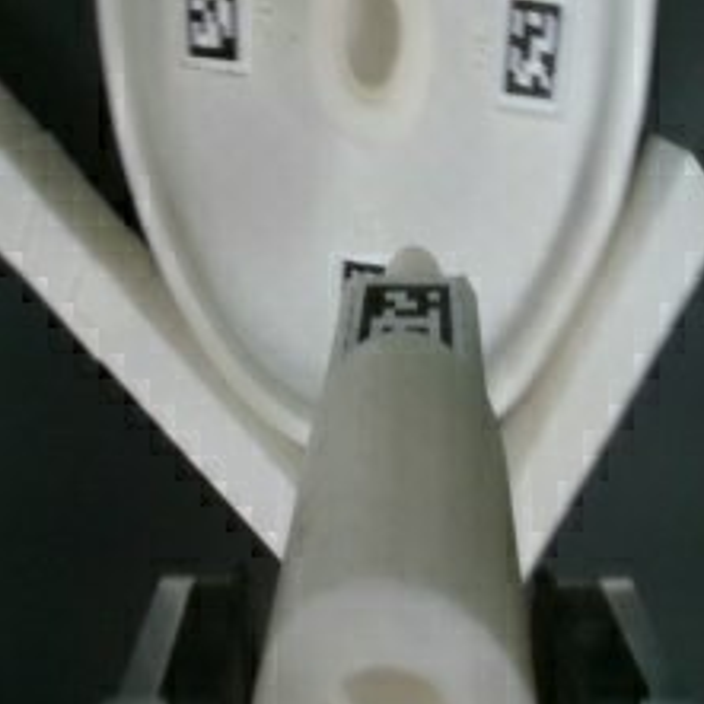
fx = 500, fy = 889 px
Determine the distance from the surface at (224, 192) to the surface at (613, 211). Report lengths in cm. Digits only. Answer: 15.8
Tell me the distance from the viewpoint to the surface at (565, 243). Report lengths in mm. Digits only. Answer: 210
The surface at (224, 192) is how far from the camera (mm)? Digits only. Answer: 214
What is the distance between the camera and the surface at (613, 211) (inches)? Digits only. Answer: 7.8
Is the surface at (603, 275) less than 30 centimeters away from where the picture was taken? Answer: Yep
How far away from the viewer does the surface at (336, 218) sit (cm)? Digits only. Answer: 21.5
